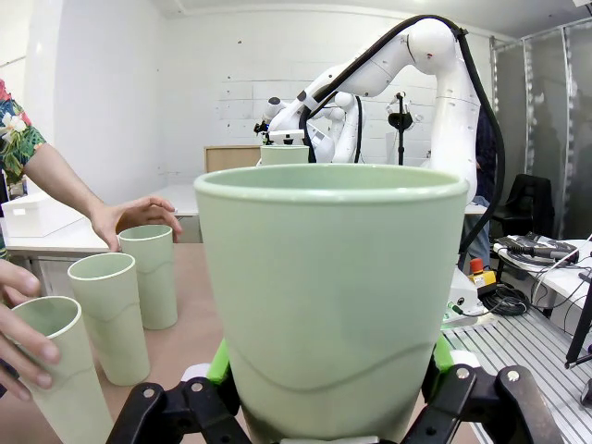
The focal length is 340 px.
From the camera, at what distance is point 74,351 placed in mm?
224

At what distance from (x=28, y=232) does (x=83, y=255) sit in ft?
1.150

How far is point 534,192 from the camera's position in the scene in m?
2.285

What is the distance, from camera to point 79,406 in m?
0.225

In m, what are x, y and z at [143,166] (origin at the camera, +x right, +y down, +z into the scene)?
(-1.375, -0.552, 2.742)

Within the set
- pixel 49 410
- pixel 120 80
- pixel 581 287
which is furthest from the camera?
pixel 120 80

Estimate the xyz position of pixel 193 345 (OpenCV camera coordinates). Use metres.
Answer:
(-0.158, 0.177, 0.471)

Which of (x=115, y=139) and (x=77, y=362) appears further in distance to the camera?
(x=115, y=139)

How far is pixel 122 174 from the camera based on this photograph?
235.7 cm

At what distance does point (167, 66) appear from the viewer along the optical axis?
297.4 cm

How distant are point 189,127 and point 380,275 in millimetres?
3488

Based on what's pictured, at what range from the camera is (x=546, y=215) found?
2.152 metres

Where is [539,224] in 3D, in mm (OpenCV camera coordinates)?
(1919, -36, 2185)

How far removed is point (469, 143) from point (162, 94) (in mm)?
3209

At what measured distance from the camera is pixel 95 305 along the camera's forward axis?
0.323 metres

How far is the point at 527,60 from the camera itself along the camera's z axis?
8.920 ft

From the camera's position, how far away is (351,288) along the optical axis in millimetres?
75

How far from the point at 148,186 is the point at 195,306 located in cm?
261.2

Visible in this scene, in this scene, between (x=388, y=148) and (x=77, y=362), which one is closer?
(x=77, y=362)

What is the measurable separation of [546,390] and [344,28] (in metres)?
3.519

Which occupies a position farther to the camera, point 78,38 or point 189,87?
point 189,87

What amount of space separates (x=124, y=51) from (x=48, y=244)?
195.4cm

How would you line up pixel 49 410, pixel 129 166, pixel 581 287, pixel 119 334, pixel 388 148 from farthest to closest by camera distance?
pixel 388 148, pixel 129 166, pixel 581 287, pixel 119 334, pixel 49 410
